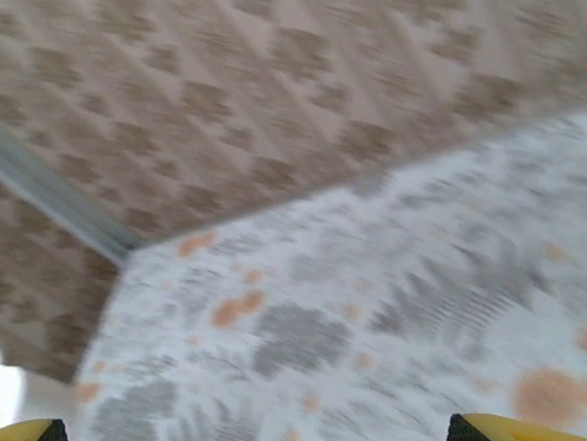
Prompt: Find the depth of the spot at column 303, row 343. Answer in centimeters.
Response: 54.2 cm.

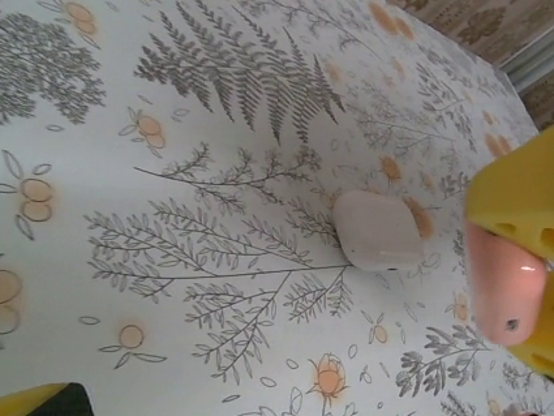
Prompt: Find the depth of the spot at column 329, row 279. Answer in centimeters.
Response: 25.0 cm.

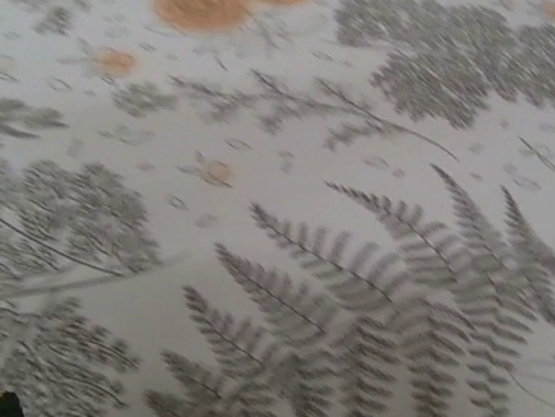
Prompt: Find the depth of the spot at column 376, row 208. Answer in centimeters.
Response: 20.8 cm.

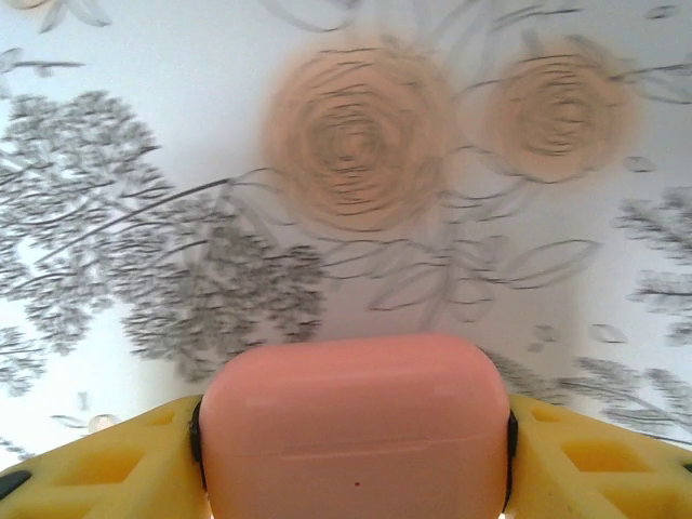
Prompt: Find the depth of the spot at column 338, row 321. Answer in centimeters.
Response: 9.5 cm.

